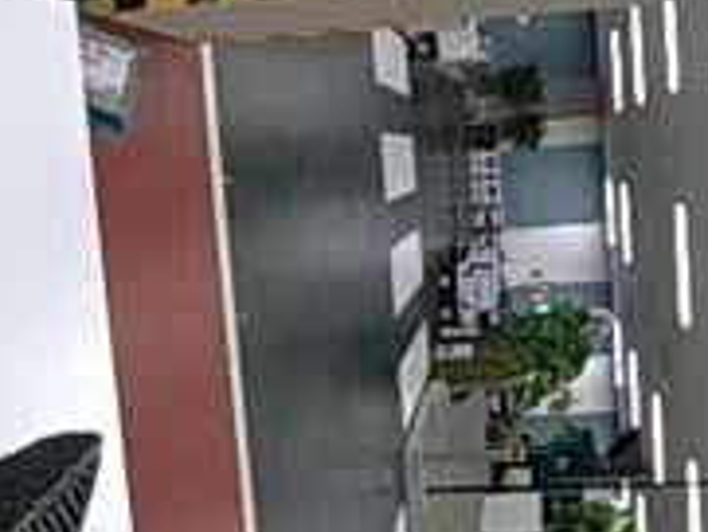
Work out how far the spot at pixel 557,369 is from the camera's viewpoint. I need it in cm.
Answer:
920 centimetres
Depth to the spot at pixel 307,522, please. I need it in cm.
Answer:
402 centimetres
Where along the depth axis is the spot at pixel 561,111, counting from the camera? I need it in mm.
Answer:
10660 millimetres
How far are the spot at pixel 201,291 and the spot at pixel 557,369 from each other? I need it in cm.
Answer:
694 centimetres
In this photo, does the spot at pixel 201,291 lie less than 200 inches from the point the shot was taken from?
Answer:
yes
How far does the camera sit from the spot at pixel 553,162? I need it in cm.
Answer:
1068 centimetres
